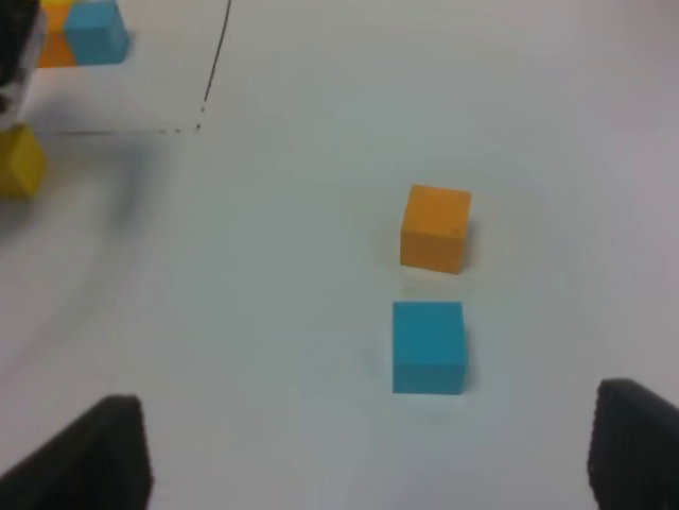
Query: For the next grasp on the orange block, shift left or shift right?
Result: Right.
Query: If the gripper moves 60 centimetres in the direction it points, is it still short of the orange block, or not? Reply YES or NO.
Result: NO.
